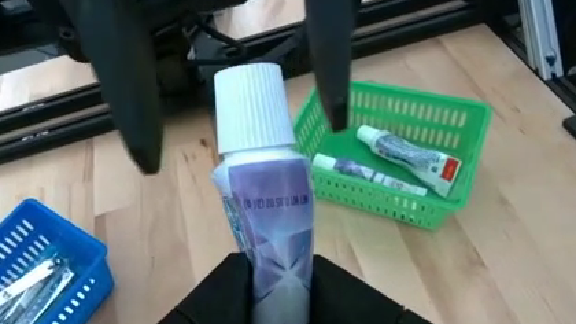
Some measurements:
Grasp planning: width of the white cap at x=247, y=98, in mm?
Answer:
About 15 millimetres.
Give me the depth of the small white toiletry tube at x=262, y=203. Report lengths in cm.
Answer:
About 8.8 centimetres.
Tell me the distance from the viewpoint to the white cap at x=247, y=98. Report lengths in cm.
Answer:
About 9.1 centimetres.
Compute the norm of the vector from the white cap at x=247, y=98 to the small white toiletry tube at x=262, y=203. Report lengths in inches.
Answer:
About 0.9 inches.
